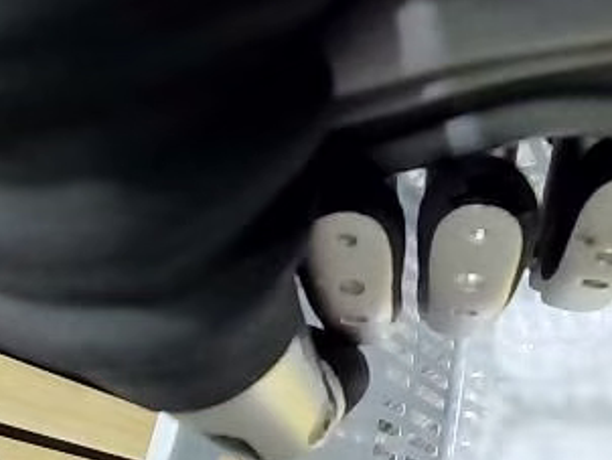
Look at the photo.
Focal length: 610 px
> How far from the camera would you say the spot at (128, 339) is?
A) 13.5 centimeters
B) 6.7 centimeters
C) 27.3 centimeters
D) 3.3 centimeters
B) 6.7 centimeters
> Now find how far the spot at (288, 341) is from the spot at (128, 339). I need it in cm.
2.4 centimeters
> I want to know how far the spot at (398, 45) is from the camera.
A) 1.5 centimeters
B) 4.1 centimeters
C) 2.5 centimeters
D) 6.8 centimeters
D) 6.8 centimeters
> Looking at this photo, would you say the spot at (88, 268) is nearer to the camera than the spot at (288, 341)?
A) No
B) Yes
B) Yes
> Tell me the distance from the camera to the spot at (227, 276).
A) 6.6 centimeters
B) 11.1 centimeters
C) 3.9 centimeters
A) 6.6 centimeters
> What is the depth value of the spot at (120, 11)?
A) 10.3 centimeters
B) 7.0 centimeters
C) 4.8 centimeters
D) 15.2 centimeters
C) 4.8 centimeters
> Need depth of the spot at (343, 7) from the camera.
A) 6.5 centimeters
B) 12.2 centimeters
C) 3.5 centimeters
A) 6.5 centimeters
> Quick check: how far is the spot at (398, 45) from the spot at (120, 11)?
A) 0.8 centimeters
B) 3.1 centimeters
C) 1.5 centimeters
B) 3.1 centimeters
